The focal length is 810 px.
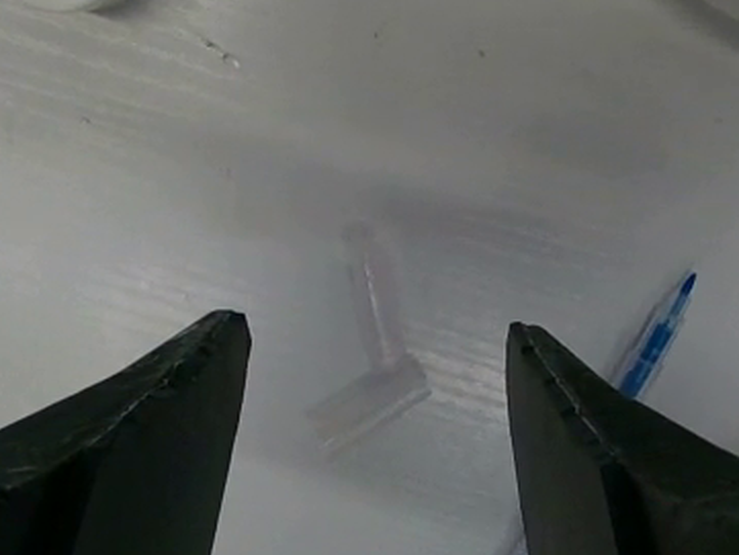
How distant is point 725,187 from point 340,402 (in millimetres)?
115

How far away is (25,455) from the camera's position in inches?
3.36

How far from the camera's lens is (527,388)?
12.6 centimetres

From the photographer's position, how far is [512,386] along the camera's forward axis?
0.143 m

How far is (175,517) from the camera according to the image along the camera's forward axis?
0.370 feet

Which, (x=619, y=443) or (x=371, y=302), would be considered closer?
(x=619, y=443)

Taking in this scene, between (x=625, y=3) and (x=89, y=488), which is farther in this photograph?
(x=625, y=3)

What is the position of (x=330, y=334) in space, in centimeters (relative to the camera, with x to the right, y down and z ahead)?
(-1.0, 1.5, 20.9)

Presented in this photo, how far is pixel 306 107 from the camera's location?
7.43 inches

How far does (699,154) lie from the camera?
0.199m

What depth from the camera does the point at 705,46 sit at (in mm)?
189

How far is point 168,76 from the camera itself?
185 mm

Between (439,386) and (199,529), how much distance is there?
101mm

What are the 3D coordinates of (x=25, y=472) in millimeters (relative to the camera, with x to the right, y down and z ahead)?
(-33, 19, 79)

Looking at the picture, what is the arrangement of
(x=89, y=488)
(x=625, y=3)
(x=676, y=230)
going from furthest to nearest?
(x=676, y=230), (x=625, y=3), (x=89, y=488)

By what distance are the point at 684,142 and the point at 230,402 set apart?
0.129 m

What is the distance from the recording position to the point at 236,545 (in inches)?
9.06

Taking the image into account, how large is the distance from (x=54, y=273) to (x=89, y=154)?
31mm

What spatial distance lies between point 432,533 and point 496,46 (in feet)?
0.448

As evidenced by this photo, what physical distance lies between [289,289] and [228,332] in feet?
0.198

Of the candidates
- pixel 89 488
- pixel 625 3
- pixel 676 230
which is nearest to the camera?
pixel 89 488

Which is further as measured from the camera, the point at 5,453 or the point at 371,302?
the point at 371,302

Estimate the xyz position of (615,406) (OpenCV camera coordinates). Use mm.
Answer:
(31, 16, 100)
